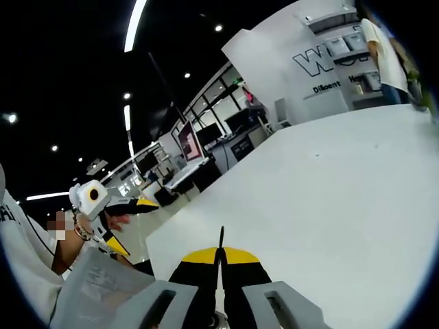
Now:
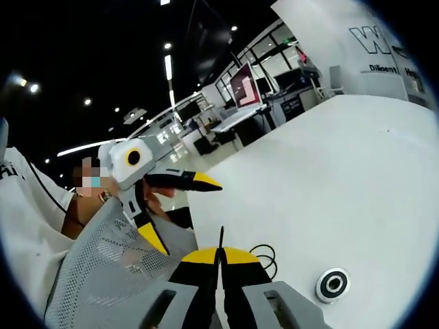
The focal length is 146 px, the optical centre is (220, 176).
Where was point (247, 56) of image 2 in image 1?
[199, 102]
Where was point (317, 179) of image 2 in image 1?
[242, 221]
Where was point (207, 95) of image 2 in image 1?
[164, 145]
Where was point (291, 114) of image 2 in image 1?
[241, 155]
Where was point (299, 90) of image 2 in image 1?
[247, 131]
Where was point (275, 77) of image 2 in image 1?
[226, 120]
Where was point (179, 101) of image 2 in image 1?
[138, 151]
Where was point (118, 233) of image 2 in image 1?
[96, 274]
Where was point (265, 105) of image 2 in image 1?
[207, 159]
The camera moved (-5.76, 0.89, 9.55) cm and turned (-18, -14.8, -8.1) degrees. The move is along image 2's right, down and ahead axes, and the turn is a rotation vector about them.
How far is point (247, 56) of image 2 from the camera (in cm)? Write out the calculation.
Match in image 1: (199, 102)
Lens distortion: too large to triangulate
Depth: about 310.6 cm
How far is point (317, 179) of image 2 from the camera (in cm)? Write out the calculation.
Match in image 1: (242, 221)
Lens distortion: too large to triangulate
Depth: about 24.3 cm
